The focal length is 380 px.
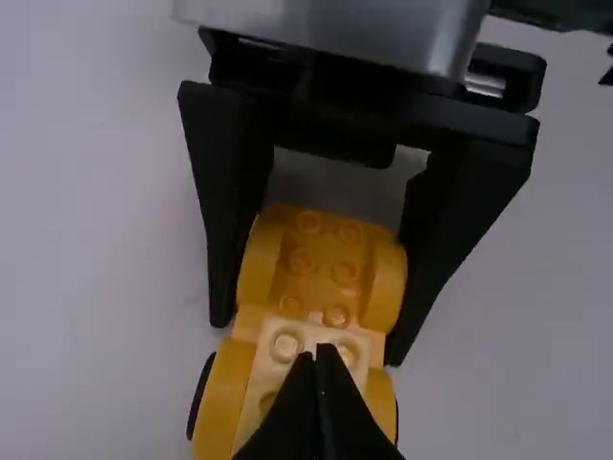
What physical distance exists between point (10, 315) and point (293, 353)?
4.09 inches

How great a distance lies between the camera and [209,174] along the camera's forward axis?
108mm

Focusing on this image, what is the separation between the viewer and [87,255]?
0.467 ft

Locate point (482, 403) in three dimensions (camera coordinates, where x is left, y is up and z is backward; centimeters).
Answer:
(-6.3, -6.4, -14.0)

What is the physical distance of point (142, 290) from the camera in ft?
0.459

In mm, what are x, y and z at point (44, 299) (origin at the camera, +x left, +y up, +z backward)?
(97, -24, -133)

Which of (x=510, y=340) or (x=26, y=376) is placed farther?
(x=510, y=340)

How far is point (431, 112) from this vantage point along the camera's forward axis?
0.102 m

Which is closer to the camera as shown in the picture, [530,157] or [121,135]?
[530,157]

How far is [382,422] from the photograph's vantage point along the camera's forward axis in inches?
3.99

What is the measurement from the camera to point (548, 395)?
0.476 feet

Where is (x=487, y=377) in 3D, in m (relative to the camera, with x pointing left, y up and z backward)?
(-0.067, -0.056, -0.145)

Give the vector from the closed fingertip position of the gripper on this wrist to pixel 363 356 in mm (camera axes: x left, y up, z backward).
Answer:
(-13, -1, -12)

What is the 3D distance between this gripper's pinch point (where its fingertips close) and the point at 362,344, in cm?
2.0

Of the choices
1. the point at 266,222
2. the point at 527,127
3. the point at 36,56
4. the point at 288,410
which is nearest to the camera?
the point at 288,410

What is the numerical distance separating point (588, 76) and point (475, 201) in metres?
0.211

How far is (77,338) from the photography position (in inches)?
5.09

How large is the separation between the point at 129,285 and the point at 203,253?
0.096 feet

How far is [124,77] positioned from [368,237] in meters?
0.149

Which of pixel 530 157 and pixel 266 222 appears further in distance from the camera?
pixel 266 222

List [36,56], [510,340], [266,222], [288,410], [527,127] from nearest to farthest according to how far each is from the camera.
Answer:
[288,410], [527,127], [266,222], [510,340], [36,56]

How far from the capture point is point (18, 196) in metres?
0.148

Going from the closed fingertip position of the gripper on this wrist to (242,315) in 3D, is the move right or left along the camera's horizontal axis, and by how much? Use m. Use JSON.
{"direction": "left", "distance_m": 0.022}

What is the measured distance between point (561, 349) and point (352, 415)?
13.6 cm

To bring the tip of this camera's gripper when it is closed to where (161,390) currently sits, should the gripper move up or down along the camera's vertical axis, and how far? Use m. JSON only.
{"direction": "down", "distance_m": 0.019}

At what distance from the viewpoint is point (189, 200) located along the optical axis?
15.9cm

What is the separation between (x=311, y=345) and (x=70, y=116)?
0.501ft
